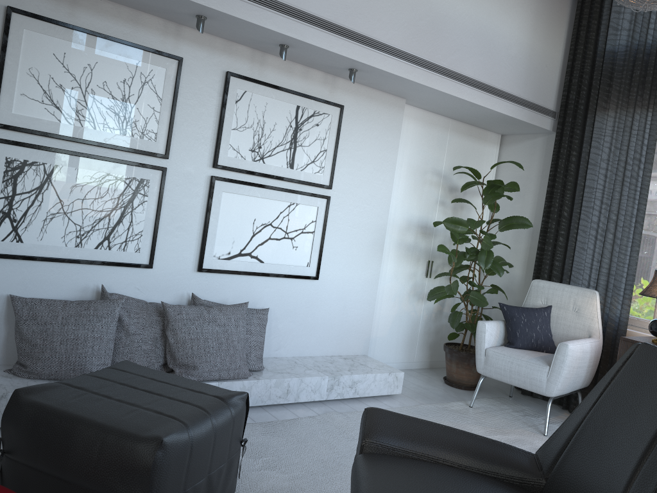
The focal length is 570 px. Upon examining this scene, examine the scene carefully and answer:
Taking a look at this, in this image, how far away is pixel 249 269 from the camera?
3234 mm

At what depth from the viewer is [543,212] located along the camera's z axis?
408cm

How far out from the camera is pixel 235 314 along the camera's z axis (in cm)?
295

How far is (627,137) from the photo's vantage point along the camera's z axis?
3.60m

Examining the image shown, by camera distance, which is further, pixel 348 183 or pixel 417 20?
pixel 348 183

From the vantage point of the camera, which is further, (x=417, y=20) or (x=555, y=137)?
(x=555, y=137)

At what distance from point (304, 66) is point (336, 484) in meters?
2.25

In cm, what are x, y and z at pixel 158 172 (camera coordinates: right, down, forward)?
(-86, -26, 288)

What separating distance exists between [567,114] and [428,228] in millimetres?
1243

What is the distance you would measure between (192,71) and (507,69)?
2.09 metres

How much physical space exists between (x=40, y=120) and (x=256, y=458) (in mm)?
1753

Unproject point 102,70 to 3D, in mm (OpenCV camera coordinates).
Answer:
(-1065, -724, 2684)

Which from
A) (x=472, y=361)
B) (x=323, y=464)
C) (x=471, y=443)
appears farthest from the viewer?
(x=472, y=361)

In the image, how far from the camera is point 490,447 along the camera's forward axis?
5.58ft

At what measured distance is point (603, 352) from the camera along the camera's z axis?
3.58 meters

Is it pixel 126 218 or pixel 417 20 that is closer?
pixel 126 218

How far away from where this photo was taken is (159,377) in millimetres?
2041

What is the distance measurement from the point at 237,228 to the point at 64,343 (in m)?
1.06

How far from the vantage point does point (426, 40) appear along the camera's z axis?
335 cm

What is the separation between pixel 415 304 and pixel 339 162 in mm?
1309

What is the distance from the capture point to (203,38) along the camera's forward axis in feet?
9.74

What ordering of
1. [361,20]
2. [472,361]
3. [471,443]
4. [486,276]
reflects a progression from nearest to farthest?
1. [471,443]
2. [361,20]
3. [472,361]
4. [486,276]

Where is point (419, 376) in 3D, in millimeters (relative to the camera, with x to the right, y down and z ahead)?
(654, 1093, 4067)
